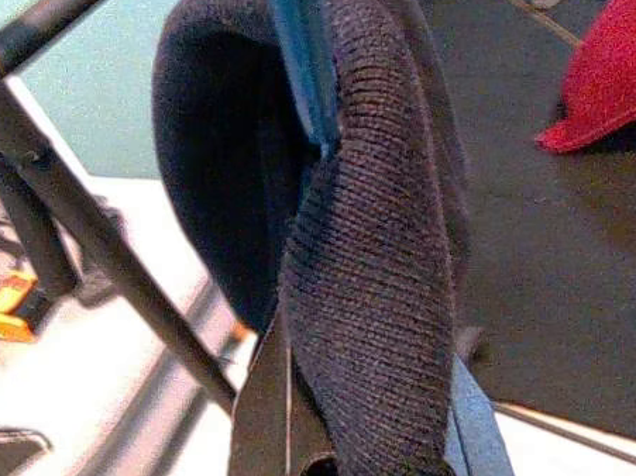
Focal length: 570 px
Which one is closer to the lens, point 364,199 or point 100,402, in this image?
point 364,199
What's the depth to point 436,249 in centimeters?
6.2 centimeters
Could you work out the distance between point 100,402 and point 306,389 in centimeters?
77.0 centimeters
